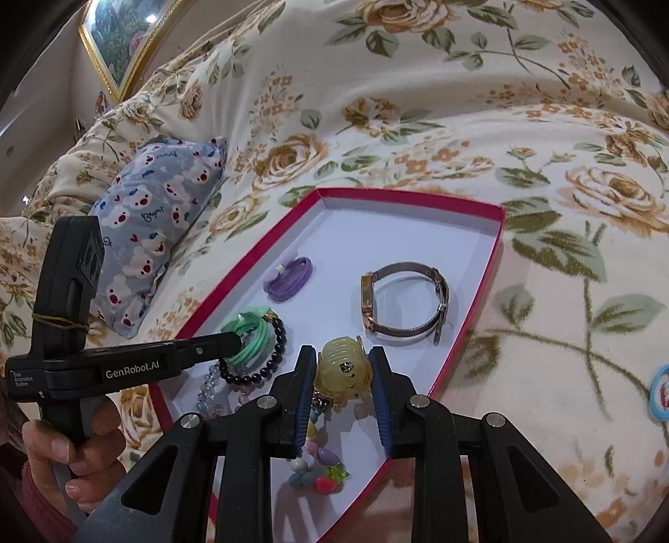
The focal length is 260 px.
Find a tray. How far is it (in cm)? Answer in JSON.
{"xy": [351, 232], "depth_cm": 25.6}
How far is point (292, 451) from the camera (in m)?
0.063
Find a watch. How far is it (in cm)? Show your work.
Position in the image: (368, 280)
Edge pixels: (360, 290), (447, 308)
Size in pixels = √((447 − 360)² + (308 − 290)²) = 89 px
Physical size ≈ 5.7 cm
Distance from the camera = focal length × physical size / size in pixels = 260 × 5.7 / 89 = 16.7 cm
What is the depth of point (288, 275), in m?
0.235
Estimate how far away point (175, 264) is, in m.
0.494
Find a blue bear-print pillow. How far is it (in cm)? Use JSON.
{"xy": [159, 195], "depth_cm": 46.8}
